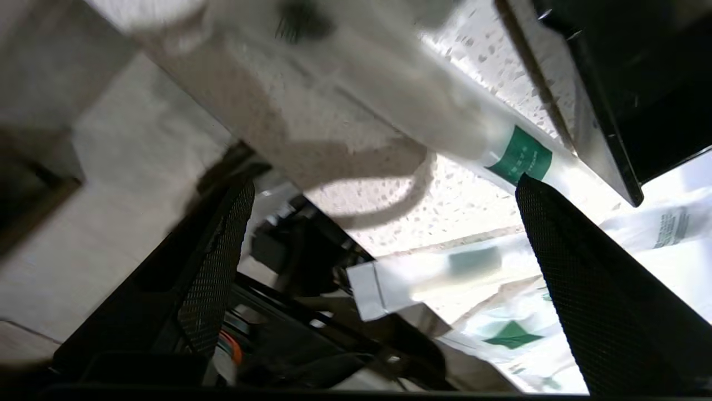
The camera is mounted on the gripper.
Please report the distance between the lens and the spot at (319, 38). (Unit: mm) It's roughly 147 millimetres from the lens.
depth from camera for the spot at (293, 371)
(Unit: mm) I'd say 382 millimetres.
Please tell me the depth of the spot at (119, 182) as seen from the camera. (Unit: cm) I'd estimate 112.4 centimetres.
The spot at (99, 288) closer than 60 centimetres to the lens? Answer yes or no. No
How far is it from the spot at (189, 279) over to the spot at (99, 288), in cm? My estimate is 160.3 centimetres.
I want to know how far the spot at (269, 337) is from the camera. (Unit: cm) 34.4 centimetres, roughly.
